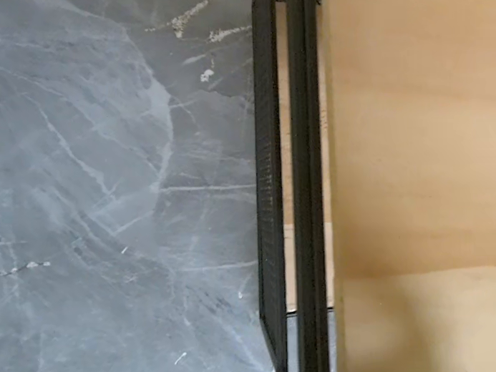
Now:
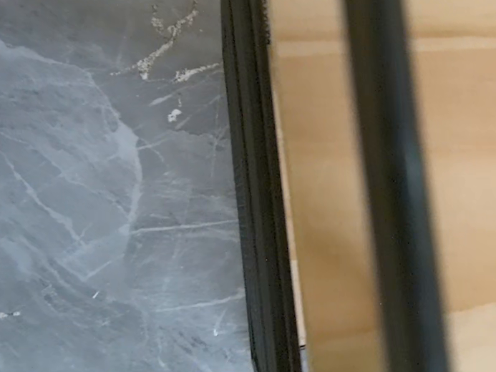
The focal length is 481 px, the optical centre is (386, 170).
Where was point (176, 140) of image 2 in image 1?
[208, 101]
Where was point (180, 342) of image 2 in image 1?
[206, 302]
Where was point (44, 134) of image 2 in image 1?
[78, 86]
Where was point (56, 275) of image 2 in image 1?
[86, 228]
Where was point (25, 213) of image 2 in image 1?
[57, 165]
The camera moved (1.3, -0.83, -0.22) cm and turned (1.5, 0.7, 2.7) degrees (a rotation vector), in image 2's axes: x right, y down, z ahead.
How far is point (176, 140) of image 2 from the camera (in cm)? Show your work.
Same point in image 1: (208, 101)
Lens distortion: small, but non-square pixels can throw off triangulation
Depth by eye ≈ 25.5 cm
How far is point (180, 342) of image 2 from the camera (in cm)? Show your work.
Same point in image 1: (206, 302)
Lens distortion: small, but non-square pixels can throw off triangulation
Depth by eye ≈ 24.8 cm
